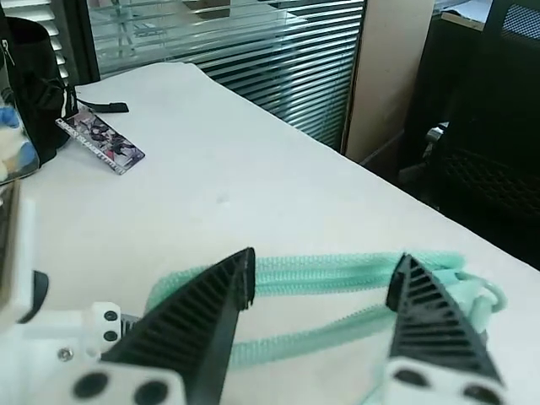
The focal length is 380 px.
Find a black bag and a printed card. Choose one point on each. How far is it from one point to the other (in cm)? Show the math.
Black bag: pixel (33, 76), depth ~ 42.6 cm
Printed card: pixel (101, 143), depth ~ 46.8 cm
Difference in the image plane ~ 8.9 cm
Depth difference = 46.8 - 42.6 = 4.2 cm
Straight-line distance = sqrt(difference in the image plane**2 + depth difference**2) = sqrt(8.9**2 + 4.2**2) = 9.8 cm
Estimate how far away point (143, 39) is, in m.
0.715
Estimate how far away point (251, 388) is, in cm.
29.9
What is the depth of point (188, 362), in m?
0.086
